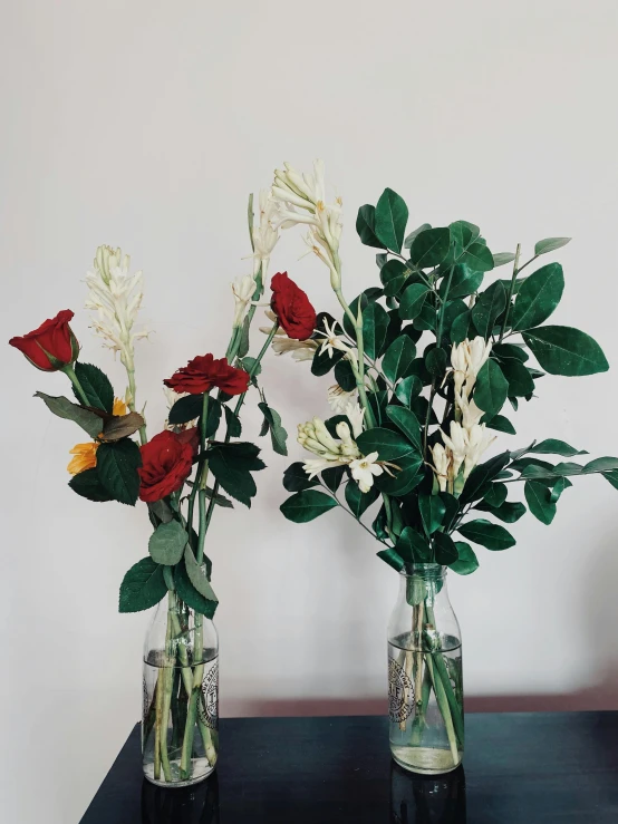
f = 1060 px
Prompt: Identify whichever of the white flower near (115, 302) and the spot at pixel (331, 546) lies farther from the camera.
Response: The spot at pixel (331, 546) is further.

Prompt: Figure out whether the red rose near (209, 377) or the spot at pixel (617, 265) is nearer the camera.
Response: The red rose near (209, 377) is nearer.

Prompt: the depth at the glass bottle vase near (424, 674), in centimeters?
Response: It's about 99.4 centimeters away.

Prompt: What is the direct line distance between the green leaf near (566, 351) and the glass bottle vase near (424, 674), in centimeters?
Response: Estimated: 32.9 centimeters.

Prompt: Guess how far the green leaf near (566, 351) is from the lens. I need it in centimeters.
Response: Maybe 91.8 centimeters.

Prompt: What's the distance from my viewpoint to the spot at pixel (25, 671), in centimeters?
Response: Its depth is about 124.1 centimeters.

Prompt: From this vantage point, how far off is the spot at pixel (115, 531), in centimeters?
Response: Looks like 123.8 centimeters.

